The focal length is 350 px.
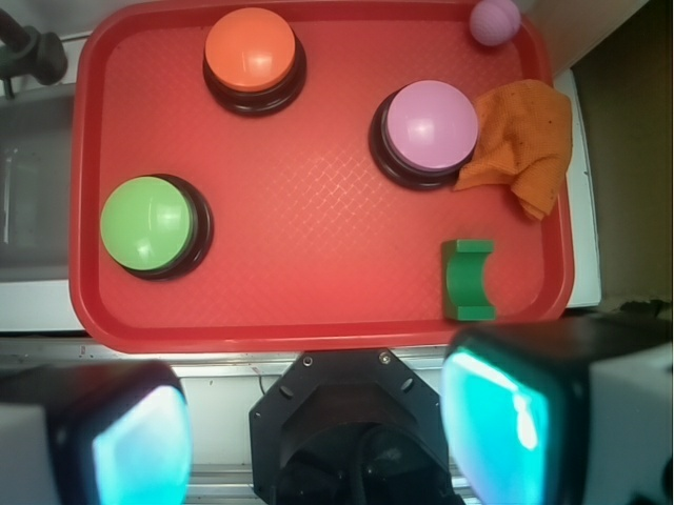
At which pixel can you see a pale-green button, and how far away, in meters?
[147, 223], 0.252 meters

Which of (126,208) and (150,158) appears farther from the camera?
(150,158)

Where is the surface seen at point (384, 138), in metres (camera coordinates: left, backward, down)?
(-0.050, -0.265, -0.092)

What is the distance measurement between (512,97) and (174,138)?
0.274 meters

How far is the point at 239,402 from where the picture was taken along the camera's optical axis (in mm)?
280

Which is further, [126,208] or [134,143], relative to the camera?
[134,143]

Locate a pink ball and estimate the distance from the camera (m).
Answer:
(493, 20), 0.273 m

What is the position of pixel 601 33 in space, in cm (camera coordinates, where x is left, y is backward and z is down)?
(-21.3, -23.2, -17.0)

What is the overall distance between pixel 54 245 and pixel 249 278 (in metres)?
0.174

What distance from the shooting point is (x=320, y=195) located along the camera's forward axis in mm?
287

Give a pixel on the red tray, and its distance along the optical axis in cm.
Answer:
[316, 233], 28.6 cm

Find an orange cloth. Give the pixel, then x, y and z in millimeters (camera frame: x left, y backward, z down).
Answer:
(523,136), at (-155, -255, -92)

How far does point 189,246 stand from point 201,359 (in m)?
0.093

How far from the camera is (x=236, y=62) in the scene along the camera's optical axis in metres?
0.258

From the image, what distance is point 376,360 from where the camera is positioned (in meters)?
0.262

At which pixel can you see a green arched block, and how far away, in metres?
(467,278), 0.271 metres

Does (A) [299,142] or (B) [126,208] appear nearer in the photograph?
(B) [126,208]

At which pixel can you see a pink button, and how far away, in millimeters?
[430,125], 255 millimeters

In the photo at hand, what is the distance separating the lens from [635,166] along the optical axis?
0.251 meters

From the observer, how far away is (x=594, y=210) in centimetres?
29.5

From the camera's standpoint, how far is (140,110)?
0.950ft

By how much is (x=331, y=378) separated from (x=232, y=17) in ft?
0.948

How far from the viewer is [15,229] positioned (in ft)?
0.943
